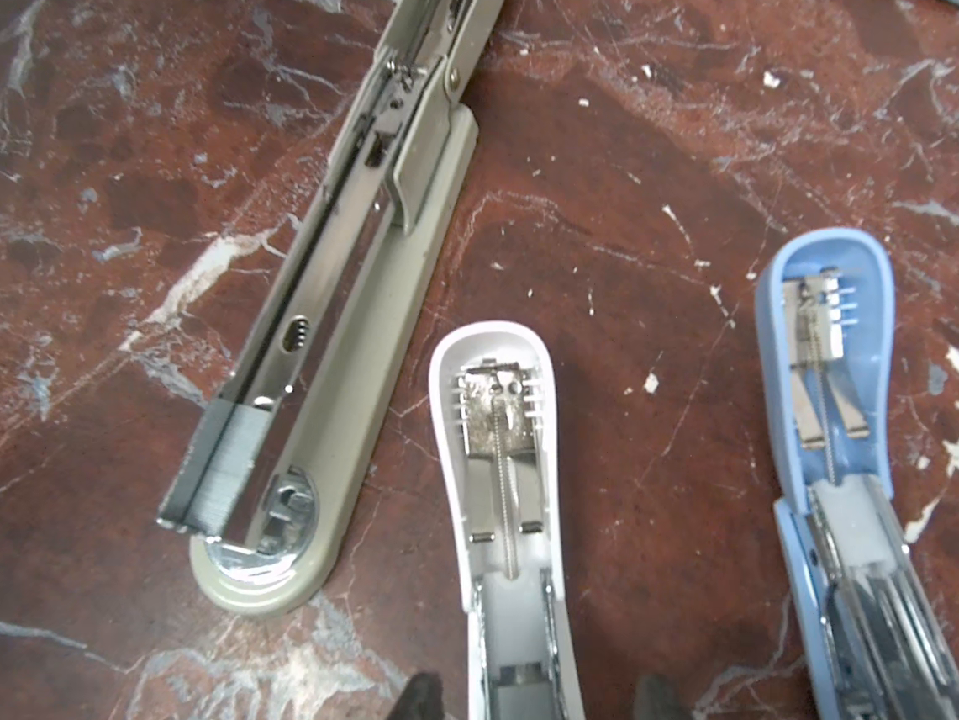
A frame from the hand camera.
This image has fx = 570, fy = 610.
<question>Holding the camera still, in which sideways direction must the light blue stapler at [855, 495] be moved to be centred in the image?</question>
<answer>Left</answer>
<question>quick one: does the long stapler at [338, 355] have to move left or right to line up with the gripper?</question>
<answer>Right</answer>
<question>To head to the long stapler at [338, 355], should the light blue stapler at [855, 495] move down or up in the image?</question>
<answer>Up</answer>
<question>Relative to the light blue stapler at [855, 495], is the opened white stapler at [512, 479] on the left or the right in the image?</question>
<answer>Left</answer>
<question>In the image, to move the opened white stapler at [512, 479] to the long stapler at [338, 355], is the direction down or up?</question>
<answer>Up</answer>
